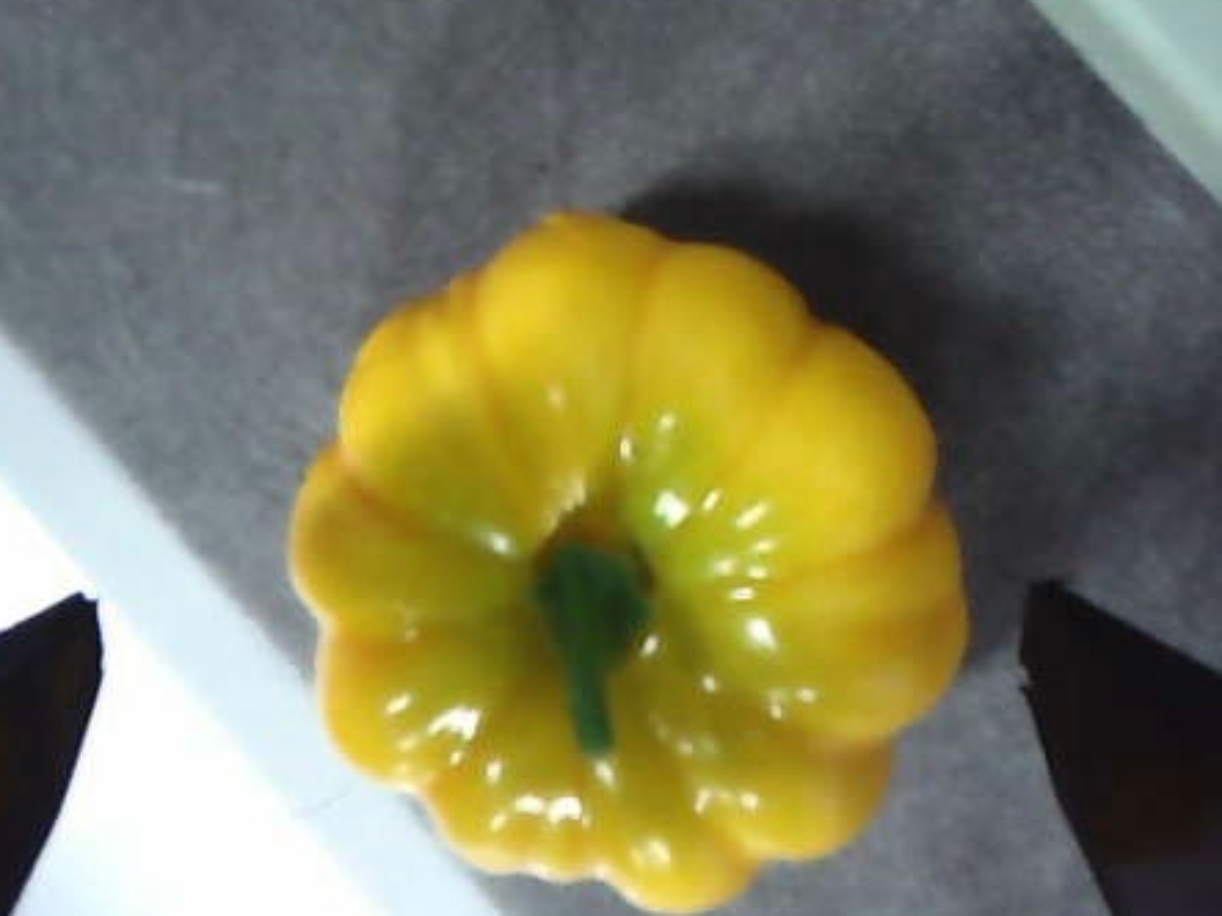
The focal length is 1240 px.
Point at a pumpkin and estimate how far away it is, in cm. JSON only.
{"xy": [622, 555], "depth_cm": 13.4}
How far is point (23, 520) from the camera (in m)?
0.206
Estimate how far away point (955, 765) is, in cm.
17.8
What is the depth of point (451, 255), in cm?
18.4
